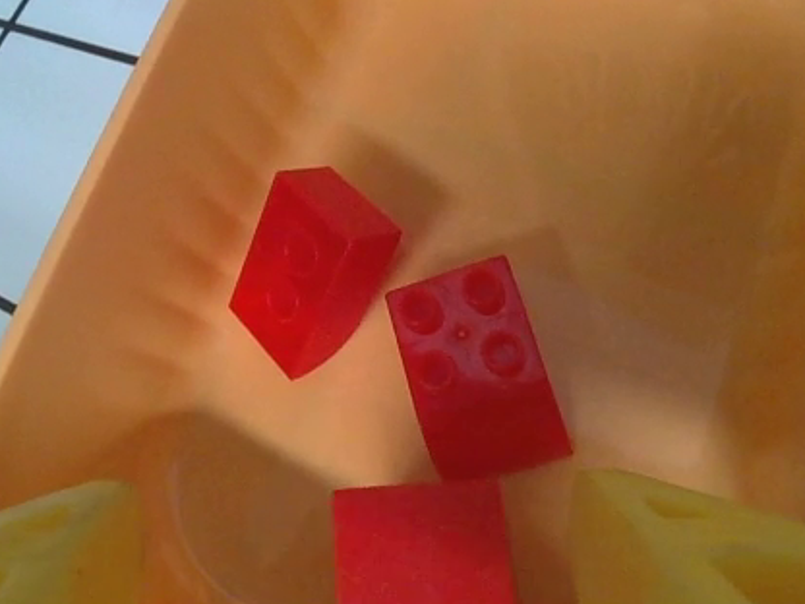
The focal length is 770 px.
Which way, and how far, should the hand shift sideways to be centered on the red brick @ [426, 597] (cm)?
Right by 1.6 centimetres.
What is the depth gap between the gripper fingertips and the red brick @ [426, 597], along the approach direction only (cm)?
3.6 centimetres.
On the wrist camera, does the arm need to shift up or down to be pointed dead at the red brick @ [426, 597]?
Down.
